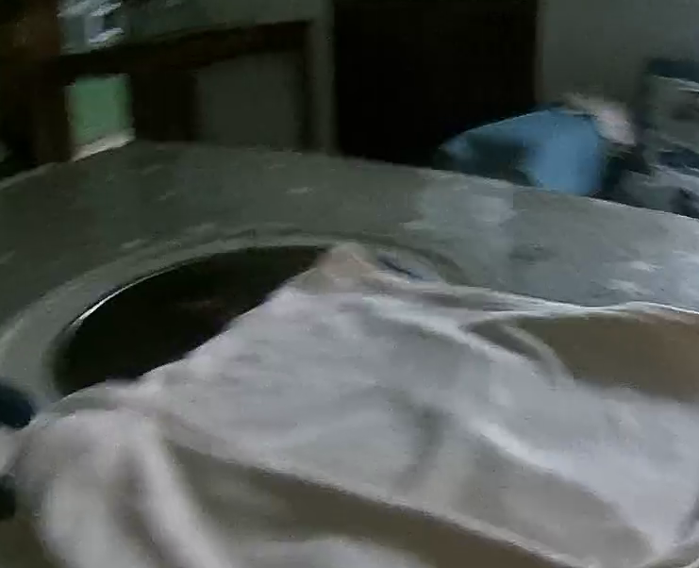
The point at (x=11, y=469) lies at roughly 25.4 cm from the camera.
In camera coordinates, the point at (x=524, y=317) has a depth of 37.4 cm.
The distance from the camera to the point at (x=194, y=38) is 235.1 cm.
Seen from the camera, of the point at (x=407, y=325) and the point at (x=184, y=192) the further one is the point at (x=184, y=192).
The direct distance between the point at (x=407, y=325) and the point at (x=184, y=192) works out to 38.1 cm.
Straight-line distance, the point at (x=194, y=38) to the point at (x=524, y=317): 226.9 cm.
